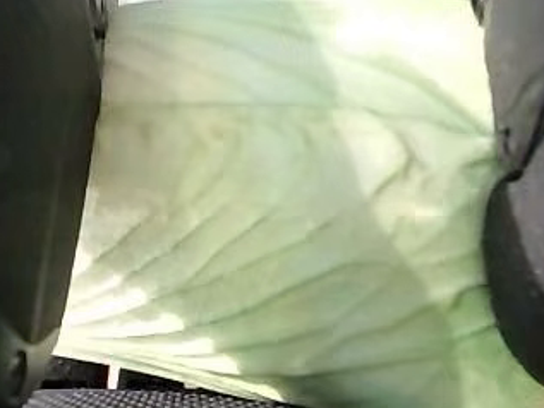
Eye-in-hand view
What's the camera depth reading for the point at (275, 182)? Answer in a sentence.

The depth is 3.2 inches.

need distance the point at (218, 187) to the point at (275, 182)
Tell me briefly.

Just about 0.3 inches.

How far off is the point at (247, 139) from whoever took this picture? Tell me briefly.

3.2 inches or so.

